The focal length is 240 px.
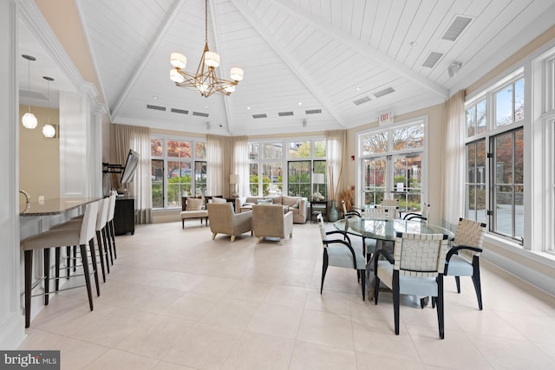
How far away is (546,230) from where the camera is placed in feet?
9.47

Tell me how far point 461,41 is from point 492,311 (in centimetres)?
355

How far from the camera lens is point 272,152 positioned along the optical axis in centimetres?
848

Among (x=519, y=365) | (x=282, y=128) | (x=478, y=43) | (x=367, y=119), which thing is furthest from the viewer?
(x=282, y=128)

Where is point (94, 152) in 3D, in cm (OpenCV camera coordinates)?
(-357, -64, 466)

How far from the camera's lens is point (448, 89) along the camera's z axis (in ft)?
15.4

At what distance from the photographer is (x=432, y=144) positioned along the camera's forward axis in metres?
5.09

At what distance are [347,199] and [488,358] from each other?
5.60m

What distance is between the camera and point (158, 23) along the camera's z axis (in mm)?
4578

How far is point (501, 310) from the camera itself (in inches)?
92.1

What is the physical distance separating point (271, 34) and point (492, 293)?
5.50m

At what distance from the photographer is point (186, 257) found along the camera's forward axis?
3996 millimetres

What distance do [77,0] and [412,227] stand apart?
5.85m

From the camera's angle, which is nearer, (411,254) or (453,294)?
(411,254)

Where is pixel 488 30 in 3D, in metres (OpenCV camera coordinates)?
(2.79, -2.04, 3.16)

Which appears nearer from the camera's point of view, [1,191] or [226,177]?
[1,191]

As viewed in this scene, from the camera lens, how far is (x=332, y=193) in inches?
299

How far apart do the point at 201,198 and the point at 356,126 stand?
205 inches

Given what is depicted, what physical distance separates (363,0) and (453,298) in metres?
4.01

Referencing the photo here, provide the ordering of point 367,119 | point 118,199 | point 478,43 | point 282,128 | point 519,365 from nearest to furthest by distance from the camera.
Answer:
point 519,365
point 478,43
point 118,199
point 367,119
point 282,128

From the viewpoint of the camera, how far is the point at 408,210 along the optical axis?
566 cm

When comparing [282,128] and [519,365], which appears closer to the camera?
[519,365]

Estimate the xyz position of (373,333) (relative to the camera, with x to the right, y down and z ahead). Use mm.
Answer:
(799, 1237, 1998)
